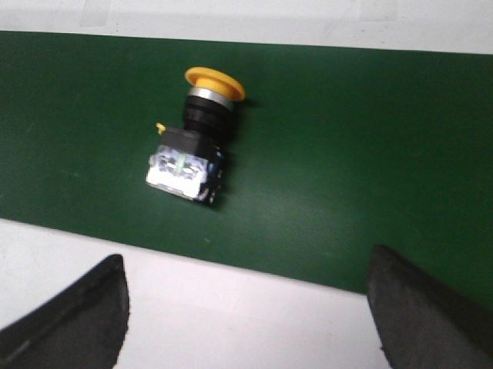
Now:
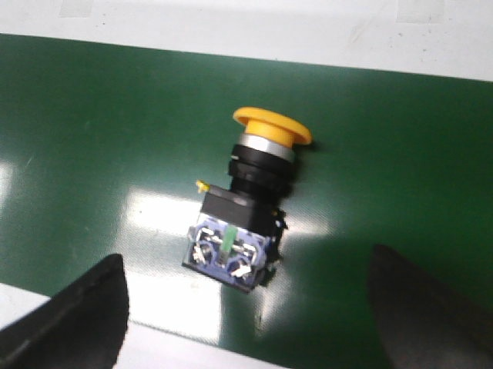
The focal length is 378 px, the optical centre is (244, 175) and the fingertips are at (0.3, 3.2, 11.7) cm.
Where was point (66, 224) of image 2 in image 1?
[59, 172]
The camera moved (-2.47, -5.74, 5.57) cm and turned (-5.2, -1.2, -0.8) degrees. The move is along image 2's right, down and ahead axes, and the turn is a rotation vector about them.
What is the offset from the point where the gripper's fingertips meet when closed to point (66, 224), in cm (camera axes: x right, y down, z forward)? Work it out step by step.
Match in image 1: (59, 172)
Lens distortion: small
Corrected for the turn = (59, 172) rotated by (5.2, 1.2, 0.8) degrees = (68, 135)
Shift in y = 135 - 224 = -89 px
Pixels from centre = 135 - 175 = -40 px
Depth = (focal length * move down - pixels from centre * move ahead) / shift = (378 * (-5.74) - (-40) * 5.57) / (-89) = (-2169.72 - (-222.8)) / (-89) = -1946.92 / (-89) = 21.9 cm
Right of the camera = (x - centre x) * depth / focal length = (66 - 244) * 21.9 / 378 = -10.3 cm
Down from the camera = (y - centre y) * depth / focal length = (224 - 175) * 21.9 / 378 = 2.8 cm
From the fingertips = (right, down, depth) - fingertips = (-10.3, 2.8, 21.9) - (0.3, 3.2, 11.7) = (-10.6, -0.4, 10.2) cm
Between the fingers? no
